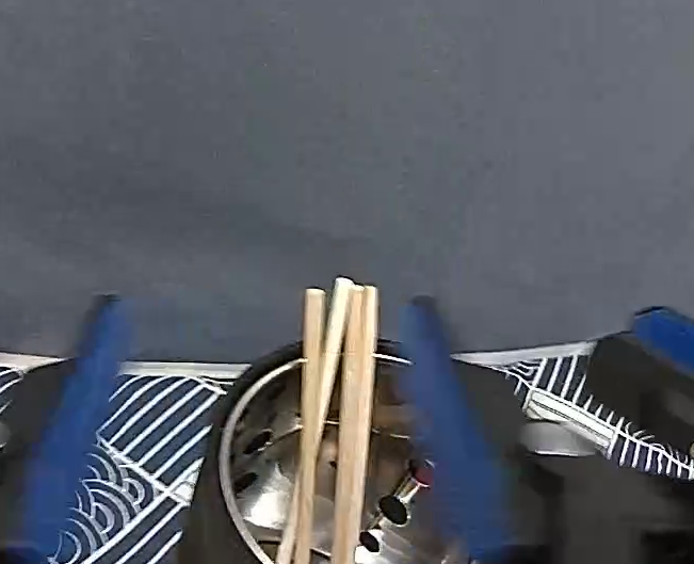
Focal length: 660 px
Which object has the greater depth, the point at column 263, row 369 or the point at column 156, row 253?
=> point at column 156, row 253
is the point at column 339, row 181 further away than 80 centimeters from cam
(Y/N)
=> N
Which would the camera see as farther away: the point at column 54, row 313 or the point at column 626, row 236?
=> point at column 626, row 236
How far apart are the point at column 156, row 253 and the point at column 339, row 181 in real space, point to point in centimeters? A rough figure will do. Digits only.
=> 10
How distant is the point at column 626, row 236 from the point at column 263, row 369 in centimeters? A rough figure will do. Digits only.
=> 33
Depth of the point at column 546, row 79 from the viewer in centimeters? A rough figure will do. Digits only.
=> 32
